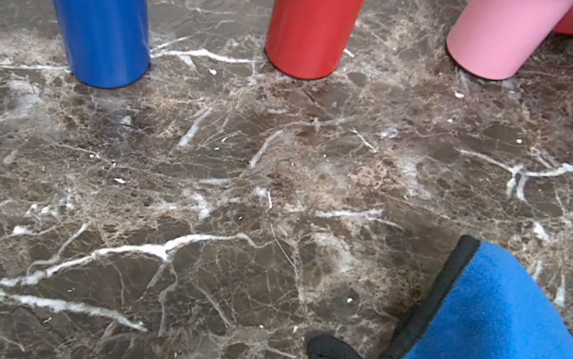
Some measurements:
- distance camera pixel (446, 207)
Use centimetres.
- approx. 33.6 centimetres
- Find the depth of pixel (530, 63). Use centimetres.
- approx. 44.6 centimetres
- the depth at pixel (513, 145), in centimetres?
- approx. 38.4 centimetres
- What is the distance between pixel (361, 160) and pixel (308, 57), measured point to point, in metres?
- approx. 0.085 metres
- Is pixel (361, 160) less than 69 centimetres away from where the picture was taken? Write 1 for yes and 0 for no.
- 1
